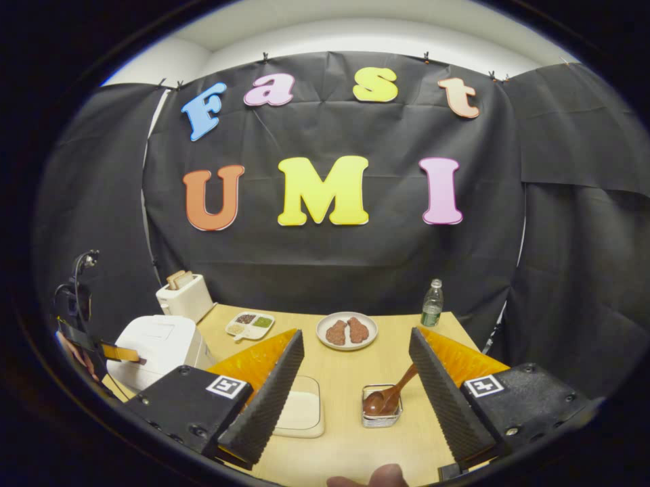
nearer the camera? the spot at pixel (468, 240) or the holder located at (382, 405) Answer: holder located at (382, 405)
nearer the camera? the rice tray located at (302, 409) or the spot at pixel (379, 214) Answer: rice tray located at (302, 409)
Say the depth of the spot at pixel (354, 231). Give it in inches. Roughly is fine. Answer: 32
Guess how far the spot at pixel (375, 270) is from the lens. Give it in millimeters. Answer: 828
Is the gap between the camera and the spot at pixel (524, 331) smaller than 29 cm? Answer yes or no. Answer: No.
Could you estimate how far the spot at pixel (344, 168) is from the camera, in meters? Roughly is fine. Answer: 0.81
